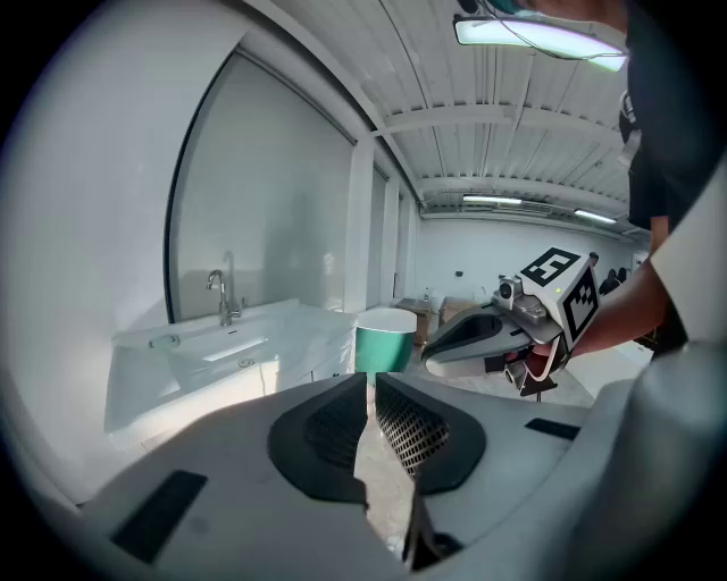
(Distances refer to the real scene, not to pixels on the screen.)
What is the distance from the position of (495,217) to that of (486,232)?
429 millimetres

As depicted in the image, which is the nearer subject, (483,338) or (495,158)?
(483,338)

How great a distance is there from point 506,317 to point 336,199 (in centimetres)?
174.4

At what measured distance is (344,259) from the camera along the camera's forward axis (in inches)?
71.50

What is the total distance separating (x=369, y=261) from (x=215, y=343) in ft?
6.672

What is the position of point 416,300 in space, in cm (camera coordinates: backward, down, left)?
(-272.7, 17.4, -81.4)

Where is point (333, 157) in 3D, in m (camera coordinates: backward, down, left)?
(-1.416, -1.296, 0.321)

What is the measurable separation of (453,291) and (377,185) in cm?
315.8

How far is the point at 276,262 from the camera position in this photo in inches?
41.75

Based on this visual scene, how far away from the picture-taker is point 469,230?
384.2 cm

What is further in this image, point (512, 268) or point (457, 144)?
point (512, 268)

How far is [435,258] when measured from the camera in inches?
168.12

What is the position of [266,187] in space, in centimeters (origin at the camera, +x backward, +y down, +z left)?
(-89.8, -64.2, 62.8)

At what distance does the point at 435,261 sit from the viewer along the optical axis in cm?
427.6

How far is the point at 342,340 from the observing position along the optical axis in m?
0.784

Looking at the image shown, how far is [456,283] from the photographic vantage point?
4082 mm

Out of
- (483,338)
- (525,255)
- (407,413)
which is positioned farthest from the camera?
(525,255)

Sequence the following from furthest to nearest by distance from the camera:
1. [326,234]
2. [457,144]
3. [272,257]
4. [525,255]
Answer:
1. [525,255]
2. [457,144]
3. [326,234]
4. [272,257]

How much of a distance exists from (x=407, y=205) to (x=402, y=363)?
310.0 centimetres

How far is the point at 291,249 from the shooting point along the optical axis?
115.9 cm

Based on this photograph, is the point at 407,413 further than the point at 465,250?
No

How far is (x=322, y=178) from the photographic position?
1.337m

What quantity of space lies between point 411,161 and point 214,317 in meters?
3.294
